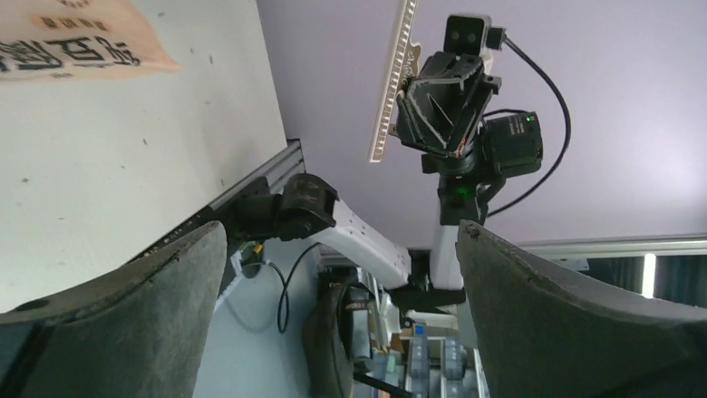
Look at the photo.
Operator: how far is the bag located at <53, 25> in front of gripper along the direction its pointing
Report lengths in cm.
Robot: roughly 13.6 centimetres
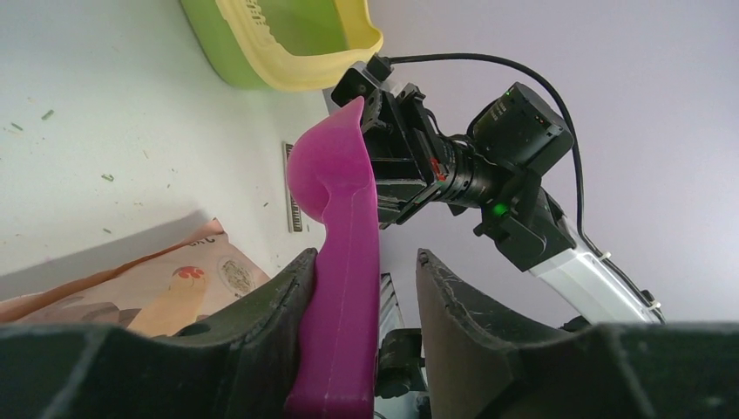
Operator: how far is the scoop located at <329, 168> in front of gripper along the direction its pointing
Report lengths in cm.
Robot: roughly 4.5 centimetres
